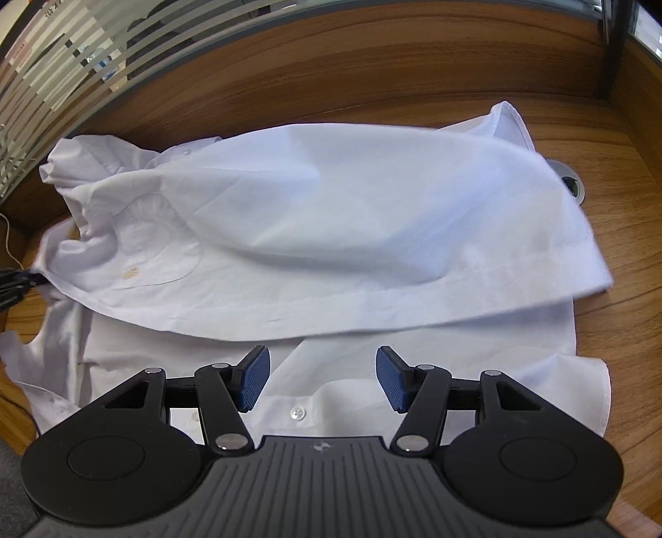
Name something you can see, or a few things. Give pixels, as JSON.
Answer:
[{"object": "wooden desk", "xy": [621, 315]}]

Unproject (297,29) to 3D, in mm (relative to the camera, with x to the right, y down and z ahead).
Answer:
(-23, -275, 254)

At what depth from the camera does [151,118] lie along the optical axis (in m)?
0.357

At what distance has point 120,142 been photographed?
14.20 inches

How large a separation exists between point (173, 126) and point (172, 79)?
7.7cm

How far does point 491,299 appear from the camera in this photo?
18.2 cm

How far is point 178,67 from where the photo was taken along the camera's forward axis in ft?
0.966

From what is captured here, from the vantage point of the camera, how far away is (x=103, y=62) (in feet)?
0.873

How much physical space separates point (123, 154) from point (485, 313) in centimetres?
47.8

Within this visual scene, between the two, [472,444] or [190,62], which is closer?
[472,444]

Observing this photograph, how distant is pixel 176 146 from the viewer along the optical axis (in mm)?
377

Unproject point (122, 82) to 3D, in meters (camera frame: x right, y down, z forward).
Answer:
(-0.273, -0.274, 0.294)

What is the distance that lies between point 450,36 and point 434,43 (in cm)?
2.2

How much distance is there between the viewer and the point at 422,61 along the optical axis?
27.1 centimetres

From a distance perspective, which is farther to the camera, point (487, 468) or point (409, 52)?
point (409, 52)

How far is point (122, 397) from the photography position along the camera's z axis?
6.8cm

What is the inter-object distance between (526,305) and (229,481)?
0.664 ft

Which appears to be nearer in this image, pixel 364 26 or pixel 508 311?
pixel 508 311
